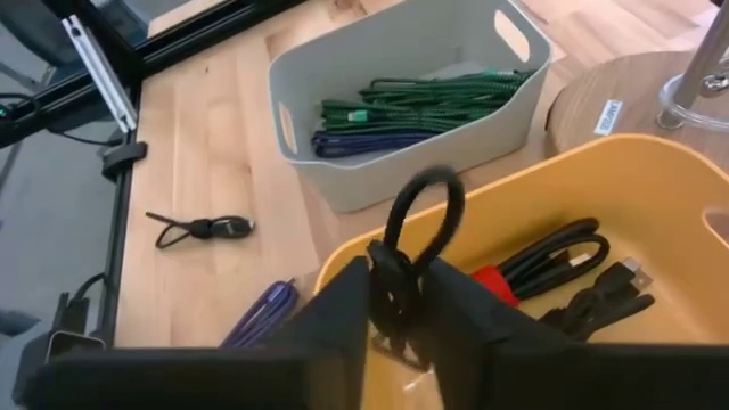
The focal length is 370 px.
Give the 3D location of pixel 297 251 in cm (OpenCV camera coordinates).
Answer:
(-5.3, 3.6, 30.8)

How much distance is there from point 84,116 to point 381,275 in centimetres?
65.3

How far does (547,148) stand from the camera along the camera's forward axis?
275 millimetres

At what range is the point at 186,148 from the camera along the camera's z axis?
428 millimetres

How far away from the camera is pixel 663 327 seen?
0.662 ft

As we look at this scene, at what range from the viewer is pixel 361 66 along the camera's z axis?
13.38 inches

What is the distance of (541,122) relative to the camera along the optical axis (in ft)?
0.99

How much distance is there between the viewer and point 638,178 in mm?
198

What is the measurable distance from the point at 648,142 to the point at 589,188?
0.123ft

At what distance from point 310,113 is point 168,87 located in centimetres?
28.7

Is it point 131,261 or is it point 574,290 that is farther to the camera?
point 131,261

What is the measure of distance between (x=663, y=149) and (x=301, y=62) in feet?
0.88

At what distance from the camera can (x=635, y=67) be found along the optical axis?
0.870 feet

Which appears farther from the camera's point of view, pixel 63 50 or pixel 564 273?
pixel 63 50

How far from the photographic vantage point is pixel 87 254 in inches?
15.10

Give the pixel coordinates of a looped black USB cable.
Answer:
(412, 244)

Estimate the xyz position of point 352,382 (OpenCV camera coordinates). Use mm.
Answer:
(-2, 34, 72)

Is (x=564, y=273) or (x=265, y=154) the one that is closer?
(x=564, y=273)
